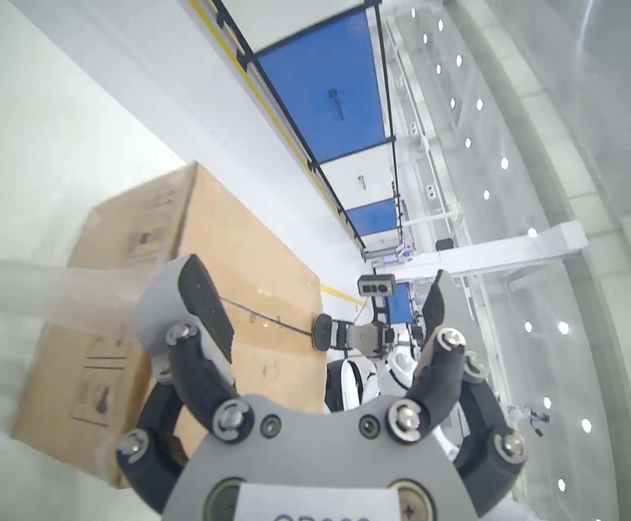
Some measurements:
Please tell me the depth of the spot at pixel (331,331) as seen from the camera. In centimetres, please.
around 38.6 centimetres
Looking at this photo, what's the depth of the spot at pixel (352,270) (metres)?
around 4.673 metres
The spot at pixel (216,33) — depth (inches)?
around 61.8 inches
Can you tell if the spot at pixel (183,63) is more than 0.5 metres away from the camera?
yes
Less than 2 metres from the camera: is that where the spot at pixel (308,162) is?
no
